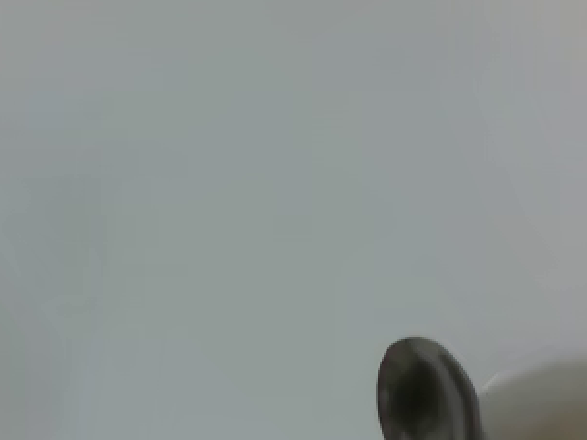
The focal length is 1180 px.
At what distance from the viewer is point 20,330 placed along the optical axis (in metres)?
0.502

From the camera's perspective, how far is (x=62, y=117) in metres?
0.572

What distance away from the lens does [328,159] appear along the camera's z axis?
18.49 inches

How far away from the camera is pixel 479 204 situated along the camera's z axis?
42.2 centimetres

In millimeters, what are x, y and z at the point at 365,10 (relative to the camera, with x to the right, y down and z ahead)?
(29, -87, 508)

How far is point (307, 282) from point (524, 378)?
173mm

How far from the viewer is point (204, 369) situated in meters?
0.440

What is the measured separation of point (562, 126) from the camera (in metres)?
0.425

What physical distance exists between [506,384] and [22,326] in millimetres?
283

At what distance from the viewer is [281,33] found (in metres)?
0.526

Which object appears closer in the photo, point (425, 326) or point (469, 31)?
point (425, 326)

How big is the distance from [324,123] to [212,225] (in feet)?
0.200

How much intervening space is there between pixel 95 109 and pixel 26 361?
0.135 metres

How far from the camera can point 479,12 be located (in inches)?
18.72

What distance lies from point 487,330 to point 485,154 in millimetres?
73

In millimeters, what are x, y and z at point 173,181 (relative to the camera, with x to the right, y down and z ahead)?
(-51, -17, 506)

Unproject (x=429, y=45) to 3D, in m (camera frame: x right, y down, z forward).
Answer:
(0.052, -0.068, 0.479)

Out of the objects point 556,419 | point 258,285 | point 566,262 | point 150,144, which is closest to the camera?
point 556,419

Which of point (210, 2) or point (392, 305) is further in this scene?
point (210, 2)

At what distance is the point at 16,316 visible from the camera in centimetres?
50.9

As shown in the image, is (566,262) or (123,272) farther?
(123,272)

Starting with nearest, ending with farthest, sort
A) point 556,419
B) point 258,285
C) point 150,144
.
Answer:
point 556,419
point 258,285
point 150,144

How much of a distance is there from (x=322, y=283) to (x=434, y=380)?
0.771 feet
